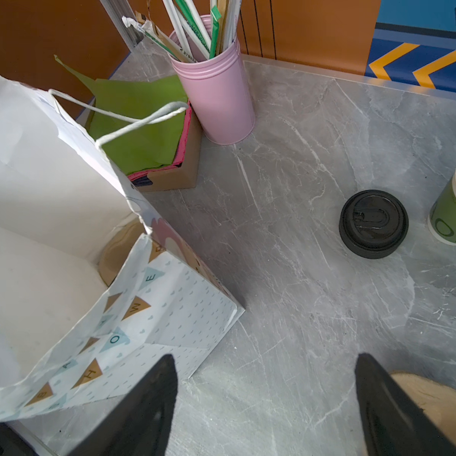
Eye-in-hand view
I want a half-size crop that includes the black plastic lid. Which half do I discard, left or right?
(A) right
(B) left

B

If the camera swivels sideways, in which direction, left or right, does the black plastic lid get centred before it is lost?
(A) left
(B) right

B

